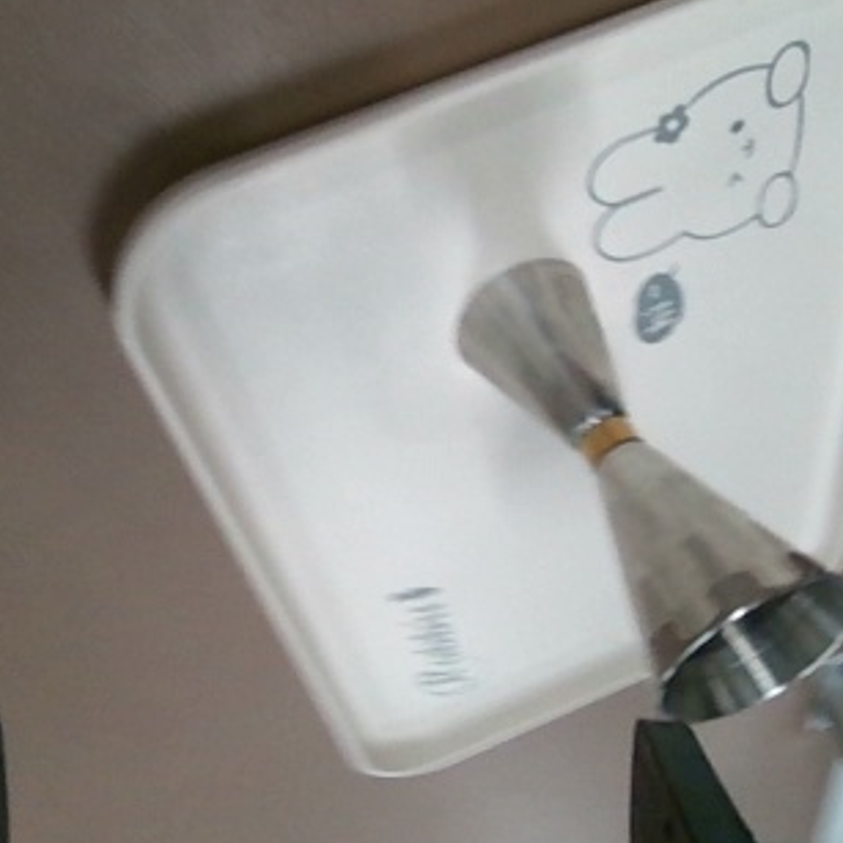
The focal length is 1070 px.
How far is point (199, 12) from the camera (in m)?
0.210
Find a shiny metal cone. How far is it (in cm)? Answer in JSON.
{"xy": [740, 613], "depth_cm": 21.0}
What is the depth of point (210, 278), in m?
0.253
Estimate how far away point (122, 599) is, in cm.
32.4
